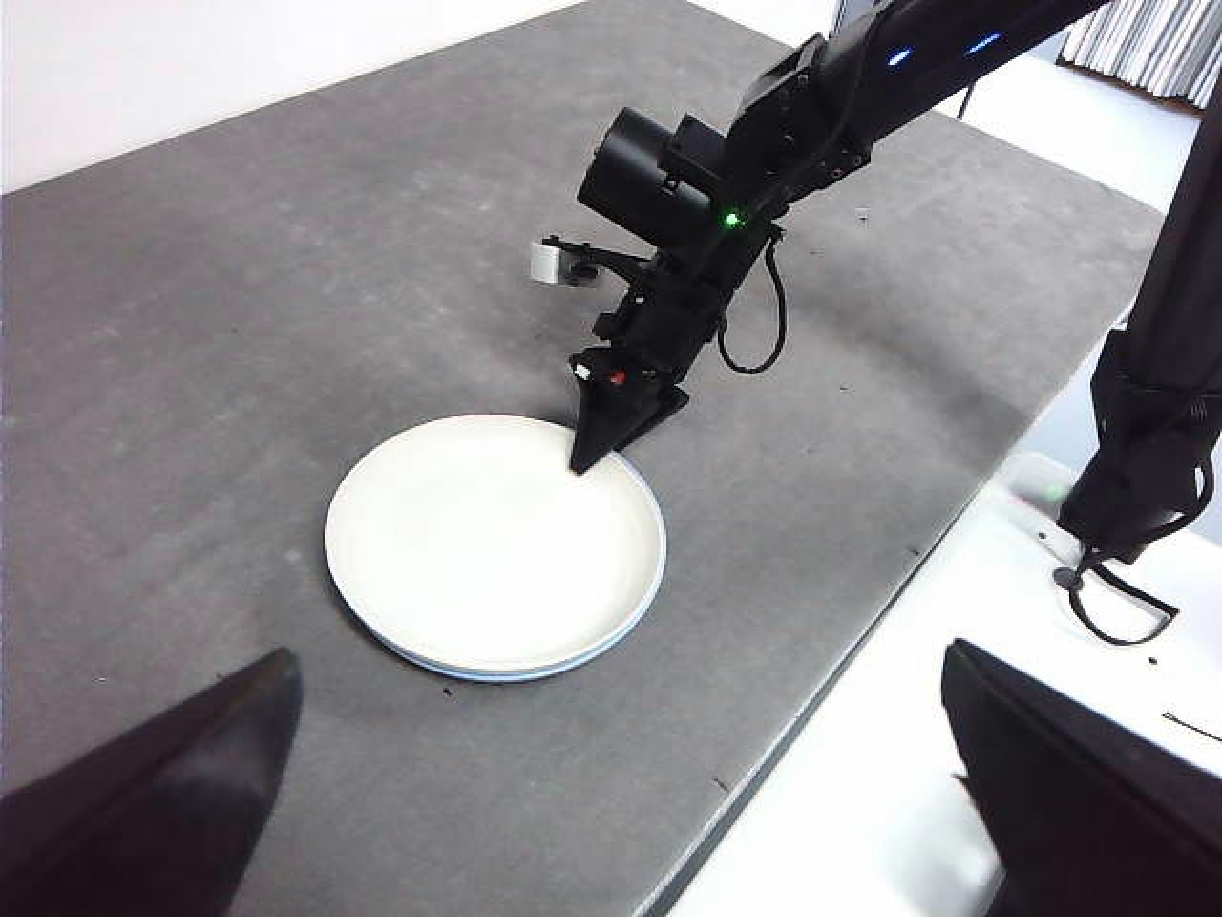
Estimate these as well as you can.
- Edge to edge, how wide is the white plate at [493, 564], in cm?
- 20.8 centimetres
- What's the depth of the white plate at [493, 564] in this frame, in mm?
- 540 millimetres
